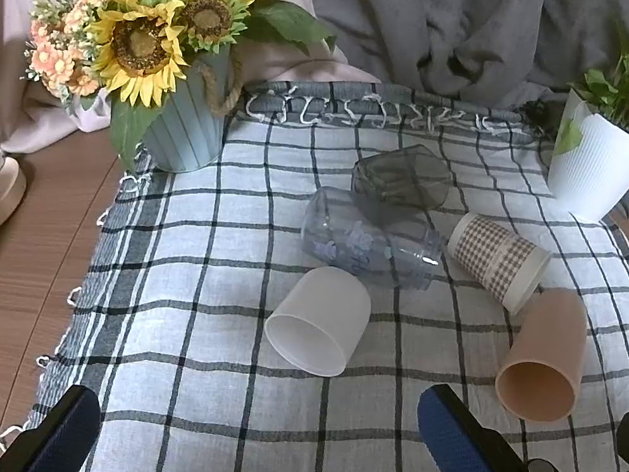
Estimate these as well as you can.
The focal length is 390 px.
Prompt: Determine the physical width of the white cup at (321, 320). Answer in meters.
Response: 0.064 m

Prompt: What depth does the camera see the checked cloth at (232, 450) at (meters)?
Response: 0.272 m

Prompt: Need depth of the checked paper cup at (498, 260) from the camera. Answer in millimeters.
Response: 301 mm

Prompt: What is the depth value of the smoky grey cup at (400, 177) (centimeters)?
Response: 37.7 cm

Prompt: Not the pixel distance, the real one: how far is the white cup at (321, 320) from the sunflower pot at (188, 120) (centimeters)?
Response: 27.8 cm

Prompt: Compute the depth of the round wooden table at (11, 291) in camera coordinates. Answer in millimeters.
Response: 383 mm

